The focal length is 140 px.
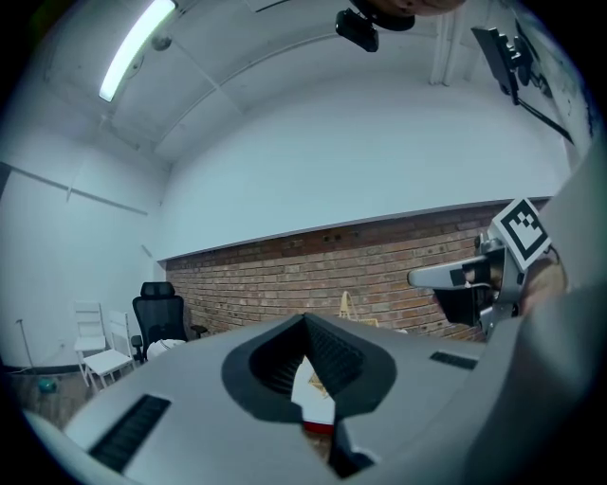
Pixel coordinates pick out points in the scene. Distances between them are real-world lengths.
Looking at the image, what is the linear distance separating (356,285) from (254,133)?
63.17 inches

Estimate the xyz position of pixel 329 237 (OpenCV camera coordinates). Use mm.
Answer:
(183, -45, 924)

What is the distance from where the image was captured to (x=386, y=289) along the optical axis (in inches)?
29.79

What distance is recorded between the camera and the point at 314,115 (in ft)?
3.18

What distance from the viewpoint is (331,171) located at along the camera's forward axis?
2.755 ft

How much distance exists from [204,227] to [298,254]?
2.990ft

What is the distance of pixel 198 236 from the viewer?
1.17m

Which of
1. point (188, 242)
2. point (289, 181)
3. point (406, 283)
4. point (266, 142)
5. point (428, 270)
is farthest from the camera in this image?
point (188, 242)

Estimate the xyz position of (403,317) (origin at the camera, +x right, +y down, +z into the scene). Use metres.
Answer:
(0.605, 0.439, 0.689)

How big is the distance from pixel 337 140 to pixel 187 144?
7.472ft

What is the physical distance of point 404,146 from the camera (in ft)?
2.31

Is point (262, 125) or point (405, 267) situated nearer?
point (405, 267)

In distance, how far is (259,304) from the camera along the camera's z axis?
101.0cm

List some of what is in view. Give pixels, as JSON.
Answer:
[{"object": "basket handle", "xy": [346, 306]}]

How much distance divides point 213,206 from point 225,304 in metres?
0.88

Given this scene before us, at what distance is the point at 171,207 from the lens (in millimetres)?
1517

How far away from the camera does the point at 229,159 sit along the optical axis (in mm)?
1208

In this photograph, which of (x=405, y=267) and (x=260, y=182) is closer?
(x=405, y=267)
